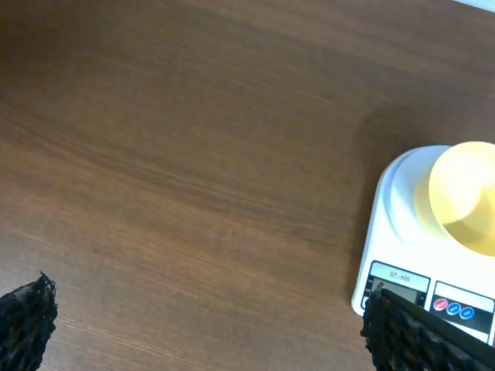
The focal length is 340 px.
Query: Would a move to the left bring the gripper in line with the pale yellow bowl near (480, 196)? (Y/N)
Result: N.
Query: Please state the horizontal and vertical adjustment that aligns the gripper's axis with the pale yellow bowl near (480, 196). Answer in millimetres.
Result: 298 millimetres to the right / 103 millimetres down.
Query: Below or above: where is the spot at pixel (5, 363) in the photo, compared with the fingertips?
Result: Below.
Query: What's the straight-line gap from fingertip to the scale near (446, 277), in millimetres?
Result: Approximately 382 millimetres.
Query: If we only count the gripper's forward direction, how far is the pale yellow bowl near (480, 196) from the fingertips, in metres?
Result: Approximately 0.261 metres.
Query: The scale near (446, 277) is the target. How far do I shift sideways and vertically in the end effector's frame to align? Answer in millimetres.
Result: 256 millimetres to the right / 182 millimetres down.
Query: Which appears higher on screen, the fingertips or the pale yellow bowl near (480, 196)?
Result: The pale yellow bowl near (480, 196).
